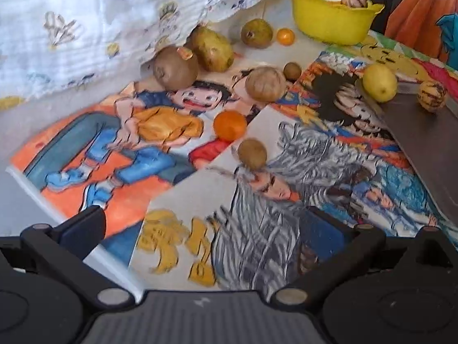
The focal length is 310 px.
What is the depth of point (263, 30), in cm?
49.6
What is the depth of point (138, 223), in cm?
21.3
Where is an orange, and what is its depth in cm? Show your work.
Location: (230, 124)
Edge pixels: (213, 120), (245, 130)
Span in the image = √((245 − 213)² + (130 − 120)²) = 34 px
Physical span ≈ 3.4 cm
Depth = focal length × physical span / span in the image = 310 × 3.4 / 34 = 31.0 cm
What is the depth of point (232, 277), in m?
0.18
